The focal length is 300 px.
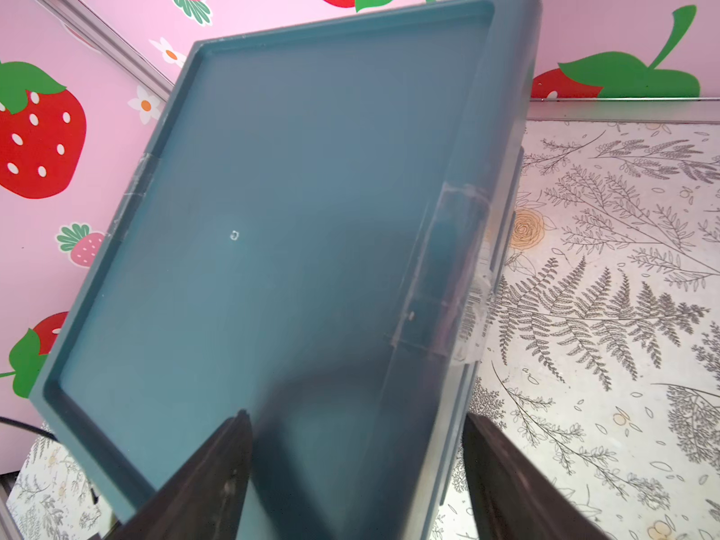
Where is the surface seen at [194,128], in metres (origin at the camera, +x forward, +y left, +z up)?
(0.165, 0.092, 0.074)

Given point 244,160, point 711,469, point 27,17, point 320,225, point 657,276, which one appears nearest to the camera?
point 320,225

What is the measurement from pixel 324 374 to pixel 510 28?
12.7cm

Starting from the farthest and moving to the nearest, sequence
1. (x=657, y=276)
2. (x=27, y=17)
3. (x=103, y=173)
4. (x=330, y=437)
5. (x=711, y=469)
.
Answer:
(x=103, y=173) > (x=27, y=17) > (x=657, y=276) > (x=711, y=469) > (x=330, y=437)

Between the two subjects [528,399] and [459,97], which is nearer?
[459,97]

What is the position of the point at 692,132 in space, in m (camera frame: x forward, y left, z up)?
(0.263, -0.283, 0.110)

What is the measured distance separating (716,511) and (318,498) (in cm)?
28.3

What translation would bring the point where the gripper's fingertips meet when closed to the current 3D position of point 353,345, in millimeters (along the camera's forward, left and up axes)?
(6, 1, 26)

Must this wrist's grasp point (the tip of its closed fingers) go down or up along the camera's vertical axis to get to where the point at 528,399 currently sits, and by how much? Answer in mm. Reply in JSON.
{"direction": "down", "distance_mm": 52}

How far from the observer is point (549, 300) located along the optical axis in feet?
0.89

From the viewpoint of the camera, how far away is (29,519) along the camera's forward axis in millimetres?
462

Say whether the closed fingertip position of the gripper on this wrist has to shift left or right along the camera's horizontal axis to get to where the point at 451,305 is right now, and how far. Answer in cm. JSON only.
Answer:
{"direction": "right", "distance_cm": 2.7}

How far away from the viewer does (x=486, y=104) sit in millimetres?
98

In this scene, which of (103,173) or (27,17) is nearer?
(27,17)

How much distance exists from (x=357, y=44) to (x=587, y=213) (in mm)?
255

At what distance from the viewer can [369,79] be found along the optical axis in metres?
0.13

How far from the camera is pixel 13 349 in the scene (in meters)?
0.51

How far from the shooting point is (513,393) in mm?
265

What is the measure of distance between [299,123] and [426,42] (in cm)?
6.1

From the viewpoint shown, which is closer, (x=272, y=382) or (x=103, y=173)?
(x=272, y=382)

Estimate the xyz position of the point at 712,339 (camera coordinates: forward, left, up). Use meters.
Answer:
(0.227, -0.256, -0.047)

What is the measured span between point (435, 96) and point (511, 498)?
11.7 centimetres

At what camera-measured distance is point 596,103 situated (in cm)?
30.9

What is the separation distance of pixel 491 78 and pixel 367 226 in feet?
0.20

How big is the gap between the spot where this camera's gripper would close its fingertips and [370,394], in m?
0.01

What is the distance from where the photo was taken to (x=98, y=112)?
20.88 inches

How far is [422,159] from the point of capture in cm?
10.8
